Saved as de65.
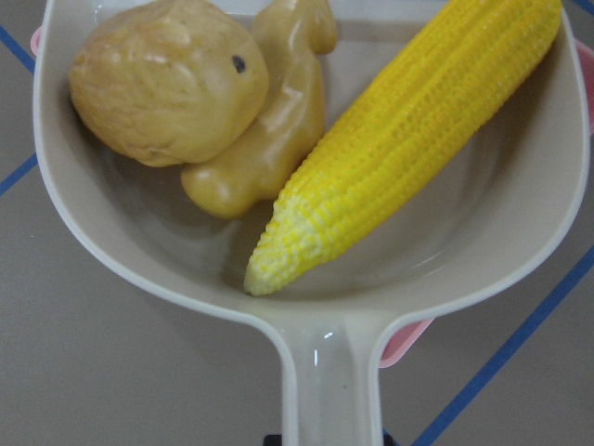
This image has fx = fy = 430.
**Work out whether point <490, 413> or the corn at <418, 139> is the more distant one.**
Point <490, 413> is more distant.

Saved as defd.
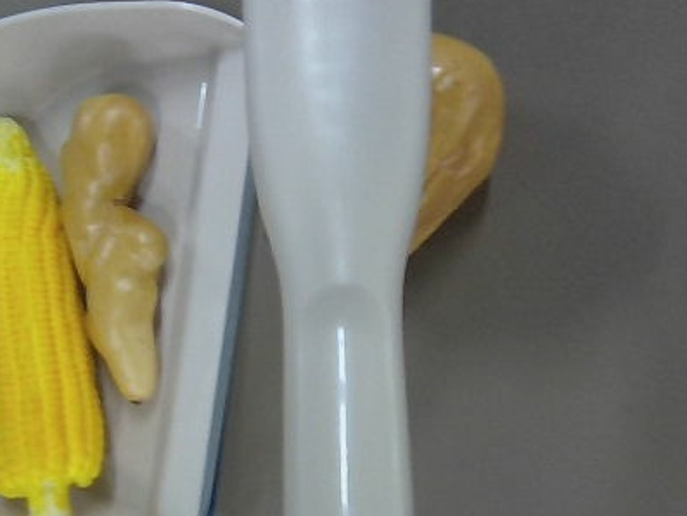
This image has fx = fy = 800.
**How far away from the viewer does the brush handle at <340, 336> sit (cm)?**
I'd say 12.9 cm.

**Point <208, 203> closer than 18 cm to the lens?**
No.

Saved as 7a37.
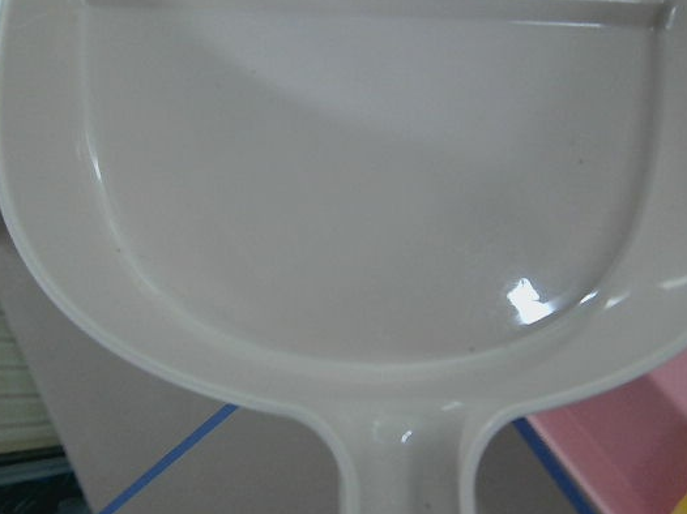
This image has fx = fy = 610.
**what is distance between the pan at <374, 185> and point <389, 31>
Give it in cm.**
Roughly 5.1 cm.

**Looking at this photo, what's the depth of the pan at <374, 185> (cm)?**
Estimated at 18.2 cm.

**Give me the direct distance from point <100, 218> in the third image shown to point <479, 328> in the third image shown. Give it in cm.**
I'd say 10.8 cm.

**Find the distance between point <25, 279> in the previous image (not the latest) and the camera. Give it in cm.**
About 34.1 cm from the camera.

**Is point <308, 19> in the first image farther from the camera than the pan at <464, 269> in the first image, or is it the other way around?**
Point <308, 19> in the first image is more distant.

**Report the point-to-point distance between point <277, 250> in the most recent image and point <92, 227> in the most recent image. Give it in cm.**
About 5.0 cm apart.

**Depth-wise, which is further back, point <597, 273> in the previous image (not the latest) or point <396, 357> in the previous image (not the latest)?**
Point <597, 273> in the previous image (not the latest), I'd say.

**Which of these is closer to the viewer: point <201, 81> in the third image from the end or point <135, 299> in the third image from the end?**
Point <201, 81> in the third image from the end is nearer the lens.

